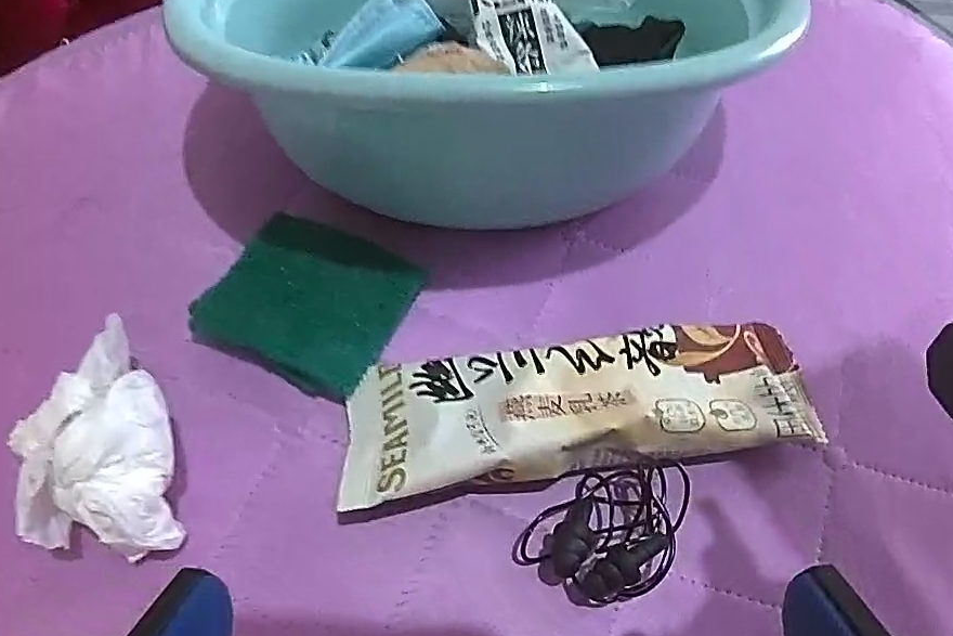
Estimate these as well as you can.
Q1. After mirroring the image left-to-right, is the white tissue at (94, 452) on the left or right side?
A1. right

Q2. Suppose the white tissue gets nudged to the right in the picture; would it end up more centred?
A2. yes

